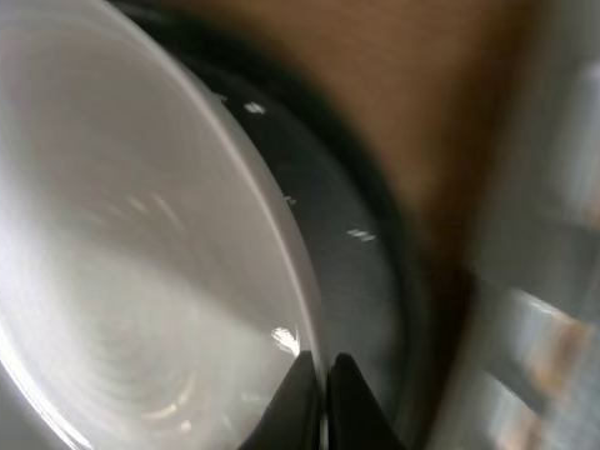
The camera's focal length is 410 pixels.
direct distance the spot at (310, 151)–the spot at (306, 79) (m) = 0.036
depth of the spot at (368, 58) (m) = 0.212
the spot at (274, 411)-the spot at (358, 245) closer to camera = spot at (274, 411)
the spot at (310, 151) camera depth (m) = 0.215
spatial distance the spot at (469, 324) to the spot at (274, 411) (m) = 0.191
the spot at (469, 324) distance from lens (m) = 0.227
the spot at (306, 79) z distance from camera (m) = 0.204
